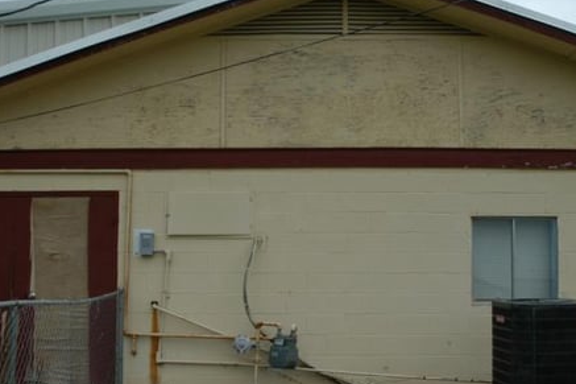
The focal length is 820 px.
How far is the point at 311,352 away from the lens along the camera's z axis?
348 inches

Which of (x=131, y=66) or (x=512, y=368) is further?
(x=131, y=66)

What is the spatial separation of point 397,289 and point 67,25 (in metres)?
6.39

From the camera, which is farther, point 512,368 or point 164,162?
point 164,162

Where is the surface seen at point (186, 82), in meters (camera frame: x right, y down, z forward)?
(-1.12, -1.21, 9.10)

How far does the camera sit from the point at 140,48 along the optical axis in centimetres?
899

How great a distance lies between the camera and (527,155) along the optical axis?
9091 mm

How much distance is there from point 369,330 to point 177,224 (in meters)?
2.40

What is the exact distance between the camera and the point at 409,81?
9127 mm

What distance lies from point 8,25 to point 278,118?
4.96 meters

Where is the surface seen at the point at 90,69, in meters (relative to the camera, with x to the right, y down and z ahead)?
(-2.18, -1.35, 9.08)

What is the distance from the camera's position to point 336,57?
9.16 m

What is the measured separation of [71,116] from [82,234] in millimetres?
1301

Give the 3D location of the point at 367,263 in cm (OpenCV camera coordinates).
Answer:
(87, 78, 895)

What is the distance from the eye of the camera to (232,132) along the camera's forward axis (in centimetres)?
905

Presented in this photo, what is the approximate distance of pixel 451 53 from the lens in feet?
30.1

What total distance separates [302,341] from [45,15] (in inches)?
249

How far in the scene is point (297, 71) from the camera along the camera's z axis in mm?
9127

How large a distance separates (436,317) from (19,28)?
7.24 m

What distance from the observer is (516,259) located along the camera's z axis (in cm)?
914
